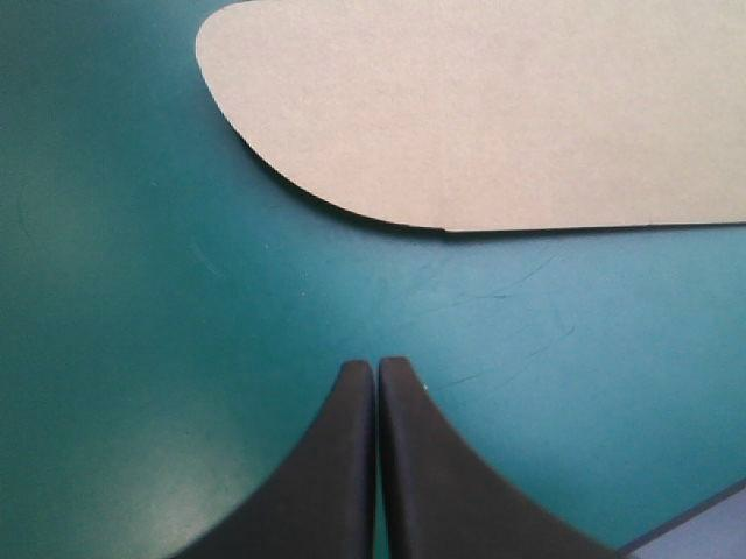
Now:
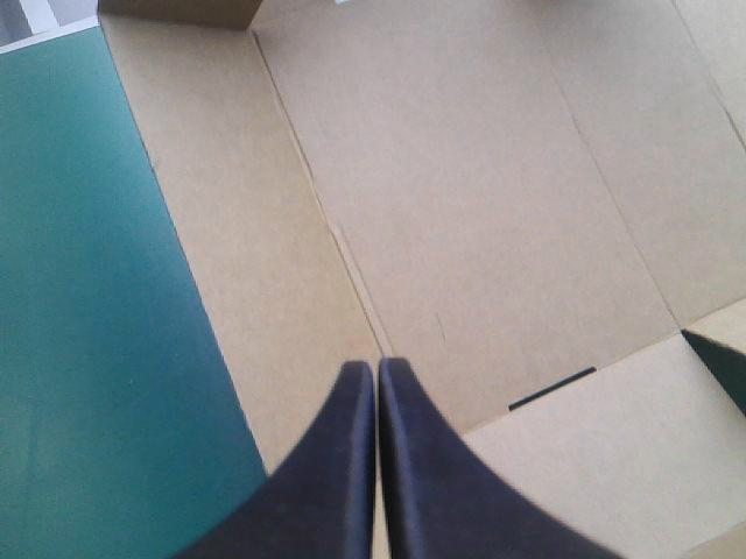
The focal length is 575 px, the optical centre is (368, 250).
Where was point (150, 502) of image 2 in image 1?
[36, 220]
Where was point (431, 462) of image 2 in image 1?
on the gripper
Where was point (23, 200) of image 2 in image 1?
out of view
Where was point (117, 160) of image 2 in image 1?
out of view
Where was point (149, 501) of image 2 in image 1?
[35, 218]
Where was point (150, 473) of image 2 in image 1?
[32, 180]
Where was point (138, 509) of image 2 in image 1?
[19, 230]
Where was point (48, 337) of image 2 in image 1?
out of view
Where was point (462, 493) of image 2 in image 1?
on the gripper
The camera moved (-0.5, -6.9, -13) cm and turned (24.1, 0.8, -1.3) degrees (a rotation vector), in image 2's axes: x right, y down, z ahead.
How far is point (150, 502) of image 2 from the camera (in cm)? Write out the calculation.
Same point in image 1: (36, 220)
Lens distortion: small
Corrected for the turn = (36, 220) rotated by (-24.1, -0.8, 1.3) degrees = (0, 464)
Shift in x = 0 − 150 = -150 px
Pixels from centre = 0 − 368 = -368 px
Depth = (focal length × move right − pixels from centre × move ahead) ÷ shift = (575 × (-0.5) − (-368) × (-13)) ÷ (-150) = (-287.5 − 4784) ÷ (-150) = -5071.5 ÷ (-150) = 33.8 cm
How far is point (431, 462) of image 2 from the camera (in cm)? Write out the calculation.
Same point in image 1: it moves with the camera, so can't triangulate
Depth ≈ 7.8 cm
